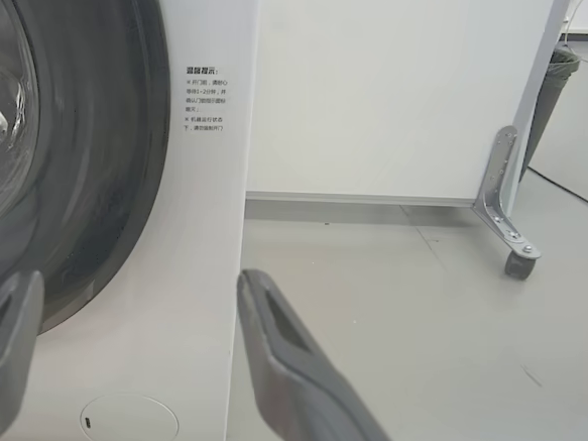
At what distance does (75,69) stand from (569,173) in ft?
4.939

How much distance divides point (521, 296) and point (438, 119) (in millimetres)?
357

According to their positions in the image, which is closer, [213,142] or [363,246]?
[213,142]

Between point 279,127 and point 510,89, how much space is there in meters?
0.418

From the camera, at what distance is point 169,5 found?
1.089 ft

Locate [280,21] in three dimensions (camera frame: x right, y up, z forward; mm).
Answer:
(-27, 342, 923)

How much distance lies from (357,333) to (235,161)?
1.776 feet

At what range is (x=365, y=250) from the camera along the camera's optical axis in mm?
1109

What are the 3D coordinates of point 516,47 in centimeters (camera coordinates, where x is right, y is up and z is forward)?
(37.7, 29.7, 102.6)

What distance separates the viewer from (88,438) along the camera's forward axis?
1.645 ft

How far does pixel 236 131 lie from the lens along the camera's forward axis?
0.381 m

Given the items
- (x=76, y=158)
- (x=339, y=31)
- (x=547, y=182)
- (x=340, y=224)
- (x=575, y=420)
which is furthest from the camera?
(x=547, y=182)

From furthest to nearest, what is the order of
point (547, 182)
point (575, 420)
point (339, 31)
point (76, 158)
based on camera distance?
point (547, 182)
point (339, 31)
point (575, 420)
point (76, 158)

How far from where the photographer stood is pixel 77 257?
0.373 m

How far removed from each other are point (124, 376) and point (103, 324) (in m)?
0.070

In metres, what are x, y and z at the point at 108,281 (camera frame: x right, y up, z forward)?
(-0.151, -0.049, 0.392)

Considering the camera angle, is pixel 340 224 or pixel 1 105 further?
pixel 340 224

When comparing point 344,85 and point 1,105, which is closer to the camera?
point 1,105

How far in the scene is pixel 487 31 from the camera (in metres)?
1.001

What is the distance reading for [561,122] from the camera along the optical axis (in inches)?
77.55

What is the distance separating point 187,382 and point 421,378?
0.415 metres

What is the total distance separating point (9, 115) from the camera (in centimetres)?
37.4

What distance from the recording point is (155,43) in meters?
0.328
